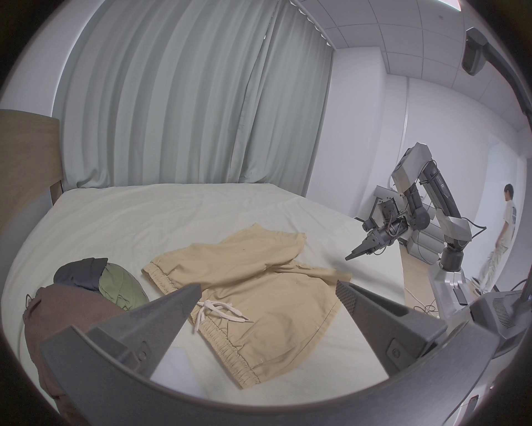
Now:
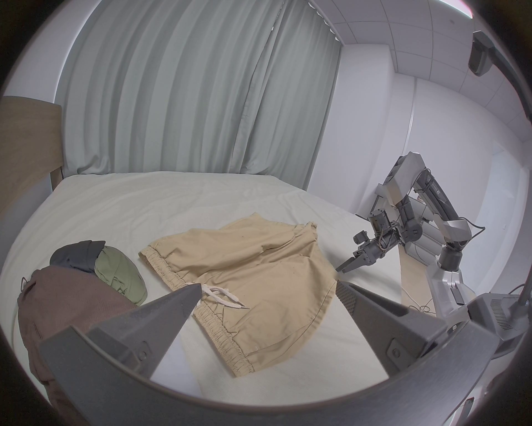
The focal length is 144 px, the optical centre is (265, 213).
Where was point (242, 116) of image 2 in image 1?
[238, 125]
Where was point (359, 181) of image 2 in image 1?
[357, 184]
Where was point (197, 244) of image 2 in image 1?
[198, 259]
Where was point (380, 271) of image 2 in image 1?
[382, 275]
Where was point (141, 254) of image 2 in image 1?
[144, 271]
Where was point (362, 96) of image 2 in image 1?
[356, 99]
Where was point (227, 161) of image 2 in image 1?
[226, 171]
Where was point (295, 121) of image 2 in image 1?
[291, 128]
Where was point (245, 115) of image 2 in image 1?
[241, 124]
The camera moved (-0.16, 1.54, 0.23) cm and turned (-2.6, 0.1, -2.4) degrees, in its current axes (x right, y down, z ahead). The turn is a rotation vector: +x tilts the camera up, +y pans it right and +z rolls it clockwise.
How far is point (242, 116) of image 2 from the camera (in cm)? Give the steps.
Match in image 1: (238, 125)
Lens distortion: too large to triangulate
Estimated depth ~ 113.2 cm
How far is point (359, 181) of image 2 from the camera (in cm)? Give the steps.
Match in image 1: (357, 184)
Lens distortion: too large to triangulate
Estimated depth ~ 189.5 cm
